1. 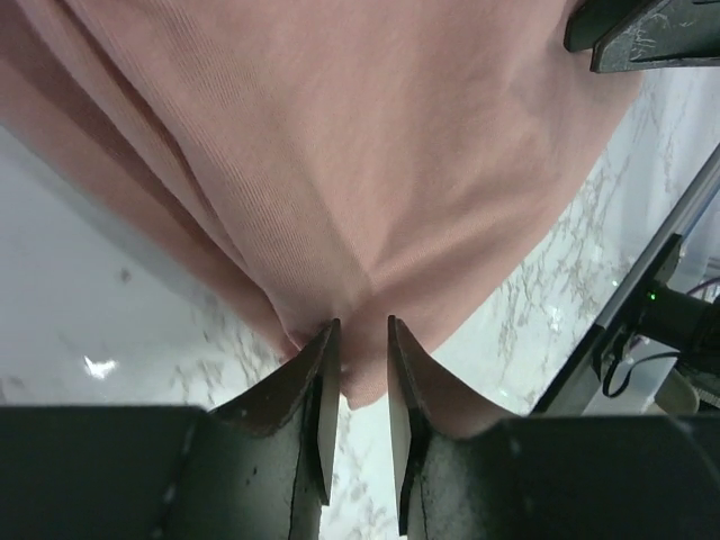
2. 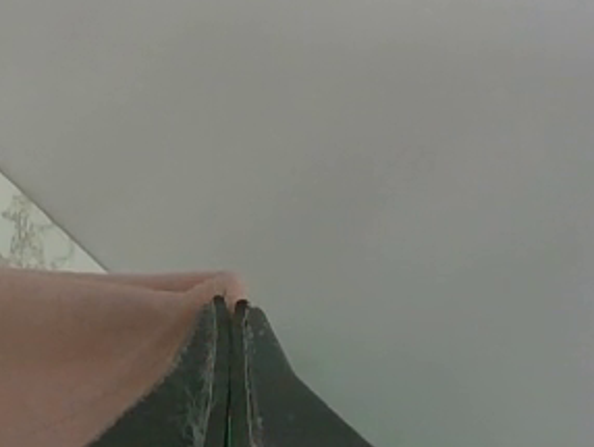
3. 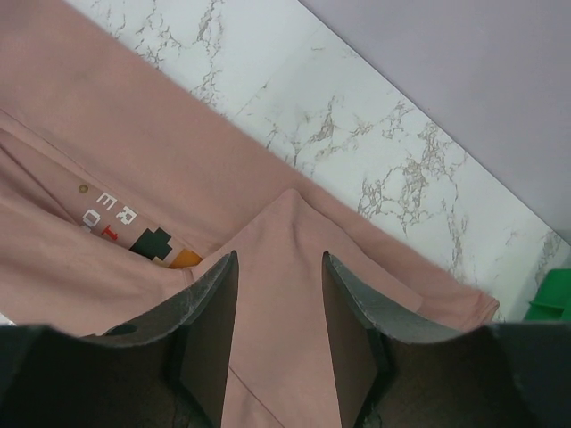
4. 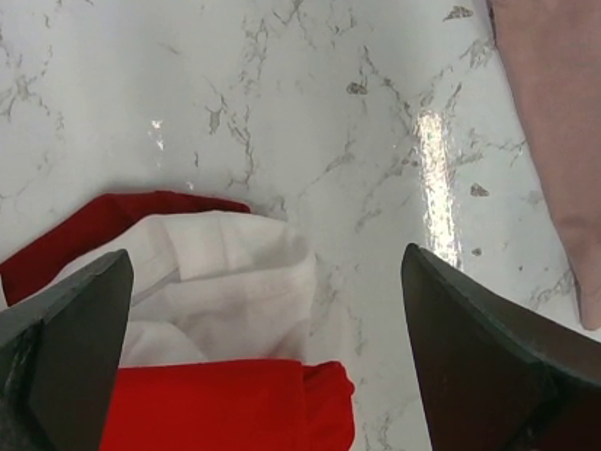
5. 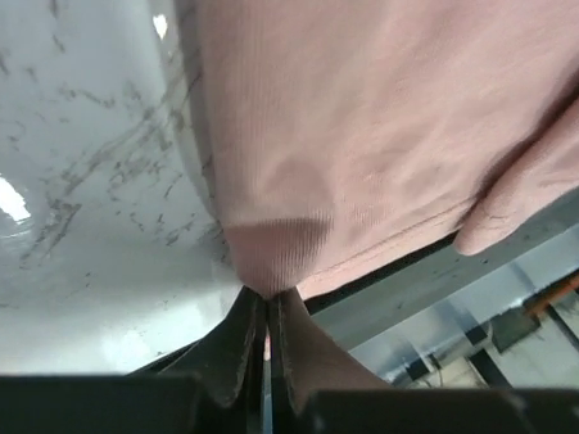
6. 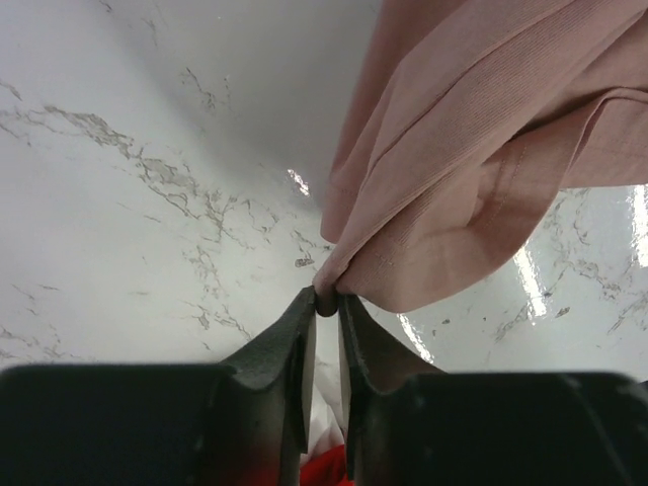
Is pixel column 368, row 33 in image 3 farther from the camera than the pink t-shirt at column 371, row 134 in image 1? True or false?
True.
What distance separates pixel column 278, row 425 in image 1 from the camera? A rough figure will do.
0.06 meters.
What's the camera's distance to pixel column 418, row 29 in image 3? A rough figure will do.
0.28 meters.
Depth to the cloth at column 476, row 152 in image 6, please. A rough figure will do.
0.13 meters.
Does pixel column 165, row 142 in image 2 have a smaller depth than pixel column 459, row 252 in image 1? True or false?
False.
